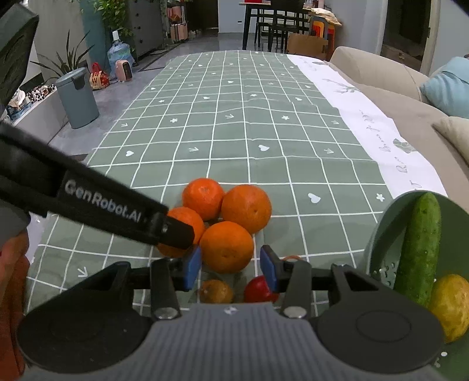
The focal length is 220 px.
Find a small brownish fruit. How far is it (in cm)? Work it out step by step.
Location: (216, 291)
Edges: (198, 291), (233, 291)
Apparent size = 233 - 198 = 35 px
Physical size: about 2.7 cm
Distance = focal length * physical size / apparent size = 220 * 2.7 / 35 = 17.0 cm
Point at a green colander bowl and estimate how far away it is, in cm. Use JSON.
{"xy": [384, 234], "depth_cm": 15.2}
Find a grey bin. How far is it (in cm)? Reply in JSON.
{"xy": [78, 97], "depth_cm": 109.2}
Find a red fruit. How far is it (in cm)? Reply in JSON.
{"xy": [259, 290], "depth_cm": 15.5}
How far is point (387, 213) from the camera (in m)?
0.130
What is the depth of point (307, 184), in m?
0.256
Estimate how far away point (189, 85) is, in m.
0.487
